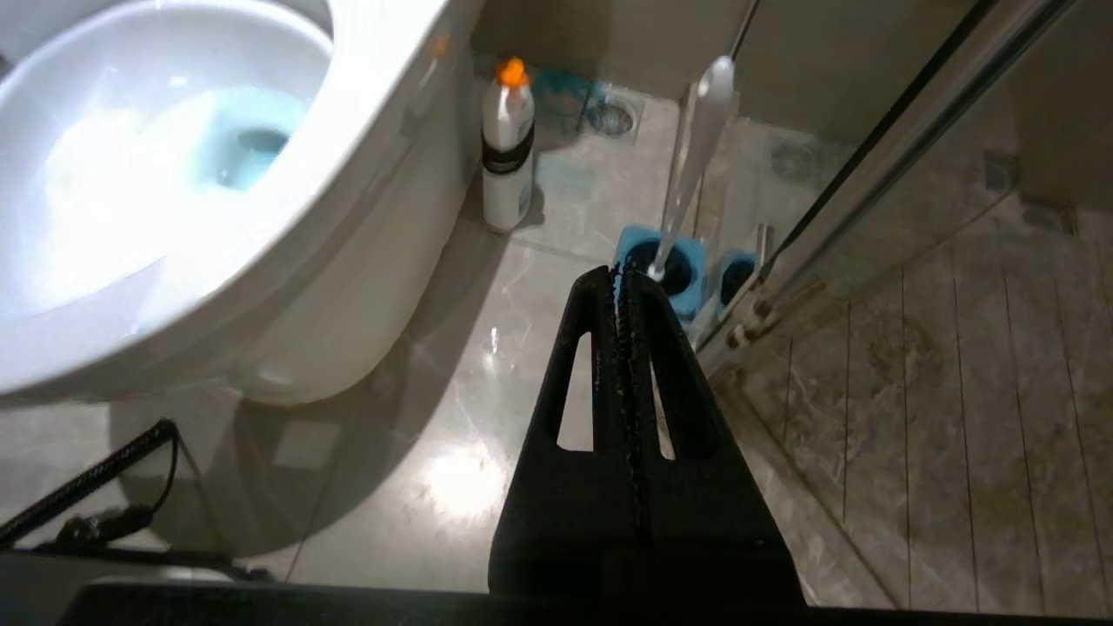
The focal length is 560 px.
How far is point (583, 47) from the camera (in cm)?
93.9
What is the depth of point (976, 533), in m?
0.693
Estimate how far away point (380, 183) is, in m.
0.466
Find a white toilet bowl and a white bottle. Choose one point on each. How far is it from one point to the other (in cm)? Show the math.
White toilet bowl: pixel (241, 150), depth ≈ 59.4 cm
White bottle: pixel (508, 98), depth ≈ 62.3 cm
Difference in the image plane ≈ 28.9 cm
Depth difference = 62.3 - 59.4 = 2.9 cm
Straight-line distance = √(difference in the image plane² + depth difference²) = √(28.9² + 2.9²) = 29.0 cm
